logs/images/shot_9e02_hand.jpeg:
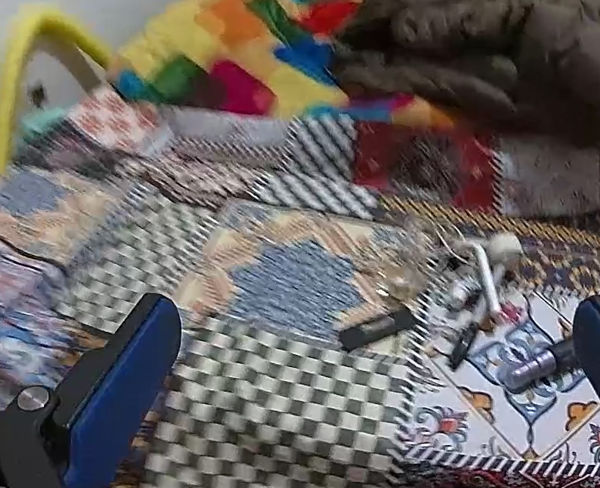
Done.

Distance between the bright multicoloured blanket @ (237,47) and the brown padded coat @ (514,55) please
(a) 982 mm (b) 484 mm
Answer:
b
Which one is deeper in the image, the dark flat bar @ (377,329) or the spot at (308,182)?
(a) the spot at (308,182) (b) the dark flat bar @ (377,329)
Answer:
a
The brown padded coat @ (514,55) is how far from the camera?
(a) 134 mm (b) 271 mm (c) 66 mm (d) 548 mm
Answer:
d
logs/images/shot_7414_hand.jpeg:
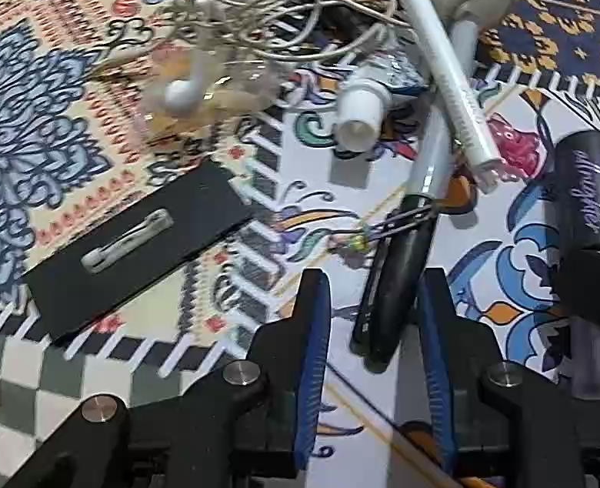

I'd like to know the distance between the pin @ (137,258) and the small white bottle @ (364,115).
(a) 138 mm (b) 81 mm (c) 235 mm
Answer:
b
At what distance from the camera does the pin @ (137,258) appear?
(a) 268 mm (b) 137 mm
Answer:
b
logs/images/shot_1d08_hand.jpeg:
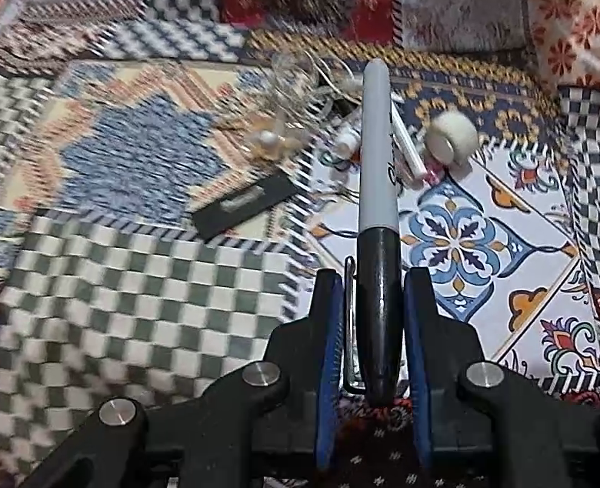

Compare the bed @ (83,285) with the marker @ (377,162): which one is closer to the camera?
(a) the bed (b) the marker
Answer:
b
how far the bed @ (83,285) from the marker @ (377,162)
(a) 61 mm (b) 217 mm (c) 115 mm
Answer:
b
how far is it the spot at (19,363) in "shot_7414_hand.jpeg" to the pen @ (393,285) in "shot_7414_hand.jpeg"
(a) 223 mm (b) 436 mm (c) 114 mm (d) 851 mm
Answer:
c
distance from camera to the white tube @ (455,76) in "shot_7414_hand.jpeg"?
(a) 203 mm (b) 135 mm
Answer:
b
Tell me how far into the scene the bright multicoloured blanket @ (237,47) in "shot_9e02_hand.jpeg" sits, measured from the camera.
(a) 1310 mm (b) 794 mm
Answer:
b
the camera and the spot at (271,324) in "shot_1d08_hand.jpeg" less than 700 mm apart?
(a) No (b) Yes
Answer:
b
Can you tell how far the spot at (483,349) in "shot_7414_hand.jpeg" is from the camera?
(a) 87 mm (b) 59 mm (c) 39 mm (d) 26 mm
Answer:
a
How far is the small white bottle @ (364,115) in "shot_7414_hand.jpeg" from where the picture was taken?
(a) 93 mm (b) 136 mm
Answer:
b
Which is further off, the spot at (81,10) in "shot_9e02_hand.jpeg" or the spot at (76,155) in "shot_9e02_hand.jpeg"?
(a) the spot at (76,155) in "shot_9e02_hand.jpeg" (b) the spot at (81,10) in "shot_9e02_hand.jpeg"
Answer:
b
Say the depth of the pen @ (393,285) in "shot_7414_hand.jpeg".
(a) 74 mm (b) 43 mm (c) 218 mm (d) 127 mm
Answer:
d
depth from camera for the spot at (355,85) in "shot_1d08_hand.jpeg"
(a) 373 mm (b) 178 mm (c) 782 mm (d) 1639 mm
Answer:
a
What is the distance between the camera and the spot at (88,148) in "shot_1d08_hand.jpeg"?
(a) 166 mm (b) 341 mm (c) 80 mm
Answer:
b
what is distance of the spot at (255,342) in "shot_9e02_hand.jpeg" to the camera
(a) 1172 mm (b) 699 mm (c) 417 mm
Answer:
c
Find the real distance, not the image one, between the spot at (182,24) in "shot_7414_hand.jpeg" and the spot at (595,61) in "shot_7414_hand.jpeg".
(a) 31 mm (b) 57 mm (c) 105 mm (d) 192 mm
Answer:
d
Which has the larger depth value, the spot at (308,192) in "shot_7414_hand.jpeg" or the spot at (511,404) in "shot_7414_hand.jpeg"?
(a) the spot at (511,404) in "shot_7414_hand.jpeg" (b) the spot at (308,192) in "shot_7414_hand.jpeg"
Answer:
b
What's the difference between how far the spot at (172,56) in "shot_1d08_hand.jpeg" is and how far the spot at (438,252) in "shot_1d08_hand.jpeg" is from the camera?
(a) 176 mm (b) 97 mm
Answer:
b
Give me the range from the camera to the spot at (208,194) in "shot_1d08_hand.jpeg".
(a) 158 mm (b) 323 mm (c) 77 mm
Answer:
b
